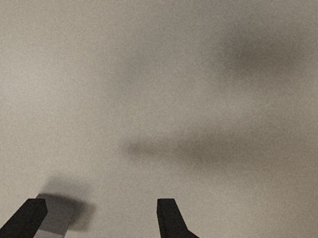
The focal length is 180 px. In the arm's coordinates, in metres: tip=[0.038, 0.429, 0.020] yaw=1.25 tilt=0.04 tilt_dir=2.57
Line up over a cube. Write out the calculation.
Cube: pixel (50, 231)
Spot straight below the gripper: (114, 148)
Gap right in the picture ≈ -0.061 m
Gap up in the picture ≈ -0.071 m
Picture right, in the arm's axes = (cos(yaw), sin(yaw)) = (cos(1.25), sin(1.25)) = (0.315, 0.949)
Picture up, in the arm's axes = (-sin(yaw), cos(yaw)) = (-0.949, 0.315)
Move = gap right × picture right + gap up × picture up = -0.061 × (0.315, 0.949) + (-0.071) × (-0.949, 0.315) = (0.048, -0.080) m
New position = tip + move = (0.038, 0.429) + (0.048, -0.080) = (0.086, 0.349) m
Length of the move = √(0.048² + (-0.080)²) = 0.093 m
Lined up before moving (within 0.02 m)? 0.093 ≥ 0.02, so no
